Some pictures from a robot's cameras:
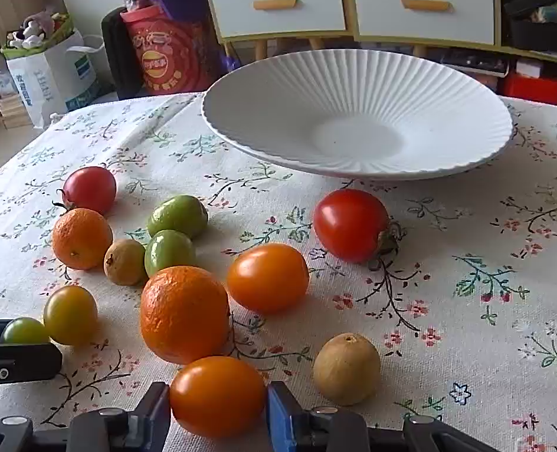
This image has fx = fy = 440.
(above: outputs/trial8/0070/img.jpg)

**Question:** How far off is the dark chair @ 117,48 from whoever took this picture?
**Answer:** 126.0 cm

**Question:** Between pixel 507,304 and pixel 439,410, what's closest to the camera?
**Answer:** pixel 439,410

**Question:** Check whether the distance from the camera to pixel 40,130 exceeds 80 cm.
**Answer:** yes

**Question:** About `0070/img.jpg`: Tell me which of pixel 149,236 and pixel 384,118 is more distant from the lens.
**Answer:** pixel 384,118

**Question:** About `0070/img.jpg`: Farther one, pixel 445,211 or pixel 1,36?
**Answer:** pixel 1,36

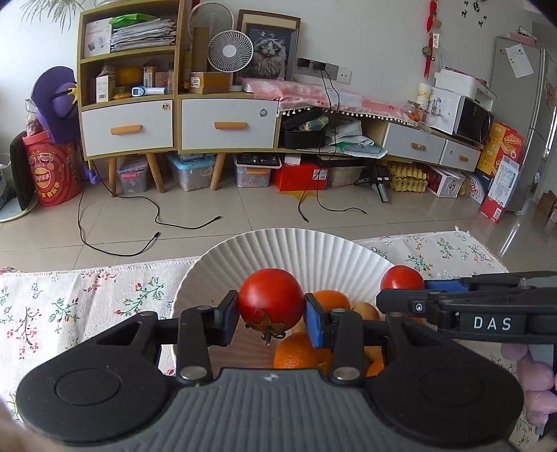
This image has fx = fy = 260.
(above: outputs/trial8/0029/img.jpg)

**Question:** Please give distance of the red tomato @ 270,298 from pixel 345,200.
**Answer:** 105.9 cm

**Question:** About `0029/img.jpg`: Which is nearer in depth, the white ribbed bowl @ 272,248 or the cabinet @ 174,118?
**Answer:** the white ribbed bowl

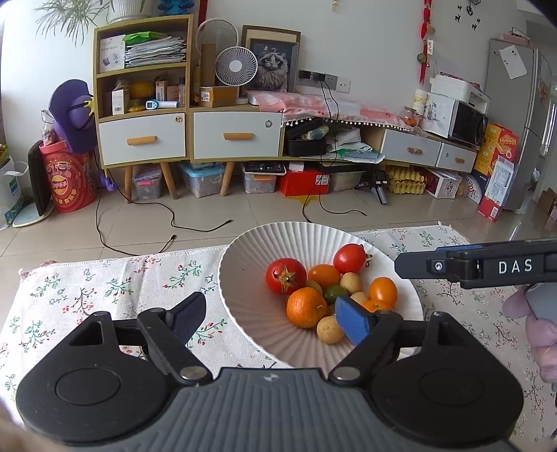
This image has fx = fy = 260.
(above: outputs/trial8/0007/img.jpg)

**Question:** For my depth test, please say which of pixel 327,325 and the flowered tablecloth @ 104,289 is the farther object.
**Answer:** the flowered tablecloth @ 104,289

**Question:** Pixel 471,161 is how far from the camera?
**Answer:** 137.3 cm

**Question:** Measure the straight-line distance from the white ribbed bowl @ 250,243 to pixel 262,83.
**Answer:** 109.6 cm

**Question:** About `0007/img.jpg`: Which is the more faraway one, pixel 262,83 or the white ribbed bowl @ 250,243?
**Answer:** pixel 262,83

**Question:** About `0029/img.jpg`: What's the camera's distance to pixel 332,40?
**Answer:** 96.5 cm

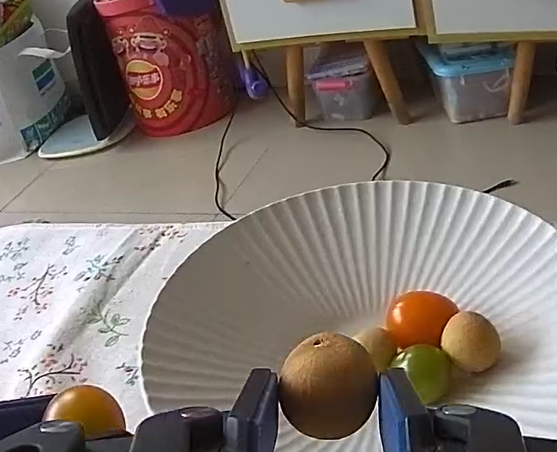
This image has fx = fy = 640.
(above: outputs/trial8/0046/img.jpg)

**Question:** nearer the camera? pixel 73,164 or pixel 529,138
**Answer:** pixel 529,138

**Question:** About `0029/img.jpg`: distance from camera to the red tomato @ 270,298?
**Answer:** 13.1 cm

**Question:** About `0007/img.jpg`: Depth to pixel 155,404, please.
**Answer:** 4.5 cm

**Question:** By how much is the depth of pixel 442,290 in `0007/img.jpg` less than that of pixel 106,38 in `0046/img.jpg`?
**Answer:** 106.6 cm

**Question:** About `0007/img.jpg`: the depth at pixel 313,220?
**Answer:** 104.5 cm

